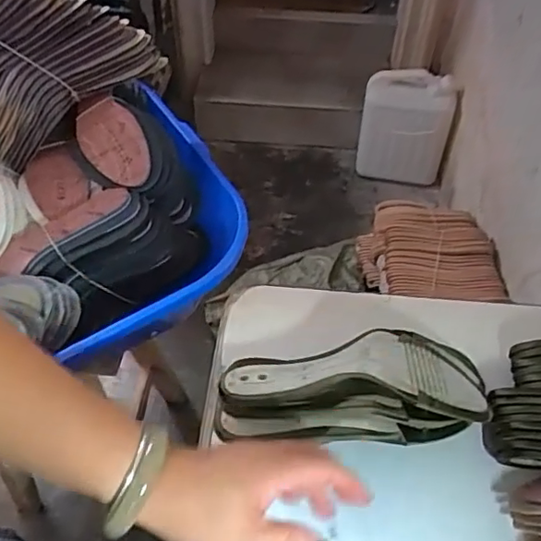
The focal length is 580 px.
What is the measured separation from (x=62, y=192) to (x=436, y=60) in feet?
5.488

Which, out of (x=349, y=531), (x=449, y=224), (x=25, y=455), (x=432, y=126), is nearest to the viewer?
(x=25, y=455)

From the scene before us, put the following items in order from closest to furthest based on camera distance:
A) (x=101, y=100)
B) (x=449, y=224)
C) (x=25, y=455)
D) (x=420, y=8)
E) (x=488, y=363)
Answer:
(x=25, y=455), (x=488, y=363), (x=101, y=100), (x=449, y=224), (x=420, y=8)

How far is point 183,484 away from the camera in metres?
0.364

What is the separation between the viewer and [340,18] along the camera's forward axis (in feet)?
6.866

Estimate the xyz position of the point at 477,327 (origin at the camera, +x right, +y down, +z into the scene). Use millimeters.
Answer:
(222, 61, 620)

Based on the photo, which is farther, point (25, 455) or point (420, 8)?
point (420, 8)

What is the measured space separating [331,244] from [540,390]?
1.201 meters

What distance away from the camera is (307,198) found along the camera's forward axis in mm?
1884

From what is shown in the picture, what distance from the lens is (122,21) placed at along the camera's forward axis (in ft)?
2.590

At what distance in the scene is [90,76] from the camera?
77.5cm

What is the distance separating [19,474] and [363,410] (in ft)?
3.056

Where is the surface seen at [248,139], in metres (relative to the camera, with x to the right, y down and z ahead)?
(-0.077, -0.462, 2.048)

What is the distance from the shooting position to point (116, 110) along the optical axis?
29.81 inches

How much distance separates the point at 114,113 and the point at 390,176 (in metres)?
1.303

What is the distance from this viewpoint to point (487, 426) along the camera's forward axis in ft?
1.702

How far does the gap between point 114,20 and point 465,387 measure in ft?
2.068

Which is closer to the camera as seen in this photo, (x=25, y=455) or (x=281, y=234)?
(x=25, y=455)

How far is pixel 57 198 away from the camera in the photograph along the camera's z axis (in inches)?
29.62

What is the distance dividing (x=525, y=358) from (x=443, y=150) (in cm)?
135.1

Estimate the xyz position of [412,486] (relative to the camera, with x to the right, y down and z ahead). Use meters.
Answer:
(0.127, 0.194, 0.519)

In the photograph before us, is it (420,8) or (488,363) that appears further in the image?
(420,8)

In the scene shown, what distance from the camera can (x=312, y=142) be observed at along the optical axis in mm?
2015
